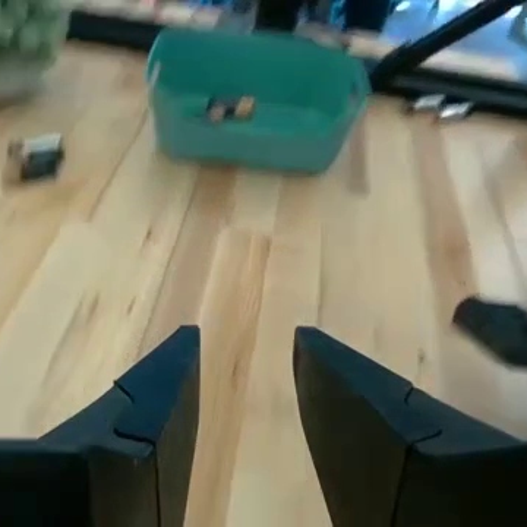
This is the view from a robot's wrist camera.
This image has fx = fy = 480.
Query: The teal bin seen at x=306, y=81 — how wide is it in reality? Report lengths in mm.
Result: 190 mm
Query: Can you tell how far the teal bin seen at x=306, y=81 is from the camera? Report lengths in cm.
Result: 52.5 cm
